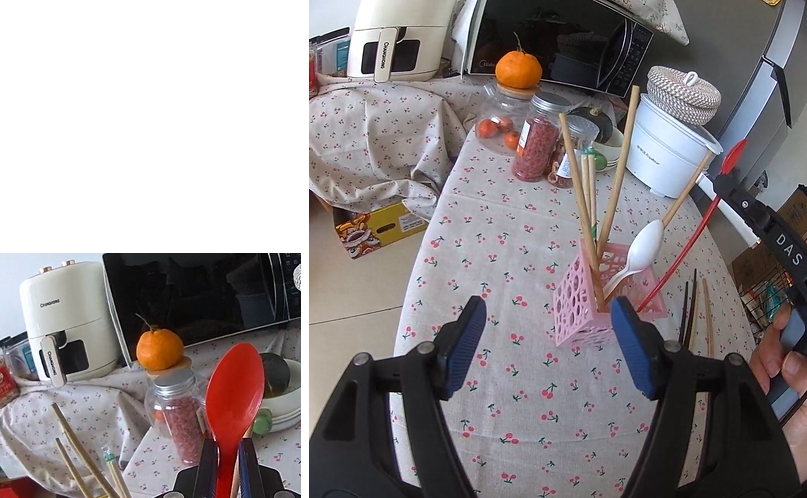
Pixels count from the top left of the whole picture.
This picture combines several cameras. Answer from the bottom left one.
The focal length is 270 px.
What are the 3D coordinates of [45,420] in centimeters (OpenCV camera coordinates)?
(-27.2, 10.6, 63.2)

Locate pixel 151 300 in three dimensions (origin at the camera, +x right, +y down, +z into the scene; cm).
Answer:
(-0.2, -15.1, 53.6)

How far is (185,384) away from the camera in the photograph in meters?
0.352

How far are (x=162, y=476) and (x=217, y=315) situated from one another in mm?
347

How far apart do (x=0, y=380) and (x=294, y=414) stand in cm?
72.2

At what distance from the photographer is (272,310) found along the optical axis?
53.9cm

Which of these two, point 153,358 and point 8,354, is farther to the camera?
point 8,354

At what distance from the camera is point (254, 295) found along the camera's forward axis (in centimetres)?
53.1

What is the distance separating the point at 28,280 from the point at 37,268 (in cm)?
30.9

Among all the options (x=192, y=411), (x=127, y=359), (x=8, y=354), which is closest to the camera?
(x=192, y=411)

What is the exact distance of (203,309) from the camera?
1.787 ft

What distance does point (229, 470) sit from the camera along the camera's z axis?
10.8cm

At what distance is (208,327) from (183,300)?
80 millimetres

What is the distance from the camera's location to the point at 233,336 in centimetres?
60.2

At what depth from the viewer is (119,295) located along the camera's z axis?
527 millimetres

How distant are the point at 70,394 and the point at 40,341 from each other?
0.148m

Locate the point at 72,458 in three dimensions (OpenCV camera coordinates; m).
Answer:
(-0.210, 0.205, 0.646)

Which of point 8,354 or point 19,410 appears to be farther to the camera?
point 8,354

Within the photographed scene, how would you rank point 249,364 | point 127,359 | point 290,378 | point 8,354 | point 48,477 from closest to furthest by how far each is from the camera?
point 249,364 < point 290,378 < point 127,359 < point 48,477 < point 8,354

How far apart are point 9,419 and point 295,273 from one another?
73.1 cm

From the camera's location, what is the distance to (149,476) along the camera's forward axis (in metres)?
0.412

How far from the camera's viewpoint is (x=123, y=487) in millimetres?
197
